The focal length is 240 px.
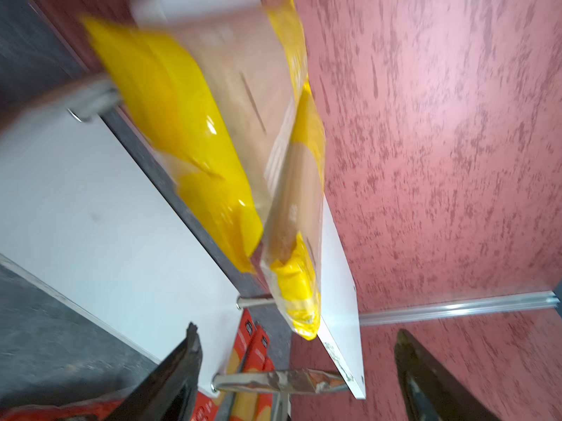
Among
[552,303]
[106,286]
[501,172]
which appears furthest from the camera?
[552,303]

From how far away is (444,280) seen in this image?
74.2cm

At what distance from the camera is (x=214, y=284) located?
0.53 m

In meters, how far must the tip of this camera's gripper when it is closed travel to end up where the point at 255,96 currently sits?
0.10

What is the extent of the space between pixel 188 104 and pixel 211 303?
49.4cm

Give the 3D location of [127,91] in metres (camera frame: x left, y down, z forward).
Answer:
(0.041, -0.030, 0.067)

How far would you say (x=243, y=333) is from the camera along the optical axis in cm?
64.2

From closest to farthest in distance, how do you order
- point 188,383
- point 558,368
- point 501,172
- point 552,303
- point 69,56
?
point 188,383, point 69,56, point 501,172, point 558,368, point 552,303

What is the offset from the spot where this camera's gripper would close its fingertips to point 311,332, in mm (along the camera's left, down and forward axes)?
(-15, 29, 69)

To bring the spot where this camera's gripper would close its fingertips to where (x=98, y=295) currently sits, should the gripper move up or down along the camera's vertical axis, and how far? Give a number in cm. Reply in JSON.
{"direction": "down", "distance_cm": 5.3}

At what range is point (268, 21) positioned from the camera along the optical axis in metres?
0.16

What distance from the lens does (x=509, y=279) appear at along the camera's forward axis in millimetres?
698

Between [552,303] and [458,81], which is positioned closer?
[458,81]

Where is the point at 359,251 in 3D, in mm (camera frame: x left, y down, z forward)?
(-233, 113, 688)

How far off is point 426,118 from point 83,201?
1.823ft

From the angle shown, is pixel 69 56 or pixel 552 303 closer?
pixel 69 56

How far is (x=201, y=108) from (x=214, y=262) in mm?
498

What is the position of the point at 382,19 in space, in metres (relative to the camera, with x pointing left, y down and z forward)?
(-0.153, -0.268, 0.342)

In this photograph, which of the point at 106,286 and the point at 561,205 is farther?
the point at 561,205

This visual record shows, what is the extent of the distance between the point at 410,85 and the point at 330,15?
0.553ft

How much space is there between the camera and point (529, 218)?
53.0cm

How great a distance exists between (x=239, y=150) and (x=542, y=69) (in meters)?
0.53

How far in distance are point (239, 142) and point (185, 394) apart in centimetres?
8.7

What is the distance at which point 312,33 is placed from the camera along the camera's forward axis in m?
0.37

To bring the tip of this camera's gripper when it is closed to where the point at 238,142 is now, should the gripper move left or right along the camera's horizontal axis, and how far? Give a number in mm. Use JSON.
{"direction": "left", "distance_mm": 22}

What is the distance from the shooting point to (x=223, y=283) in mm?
555

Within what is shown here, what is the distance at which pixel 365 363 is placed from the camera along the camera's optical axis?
858 mm
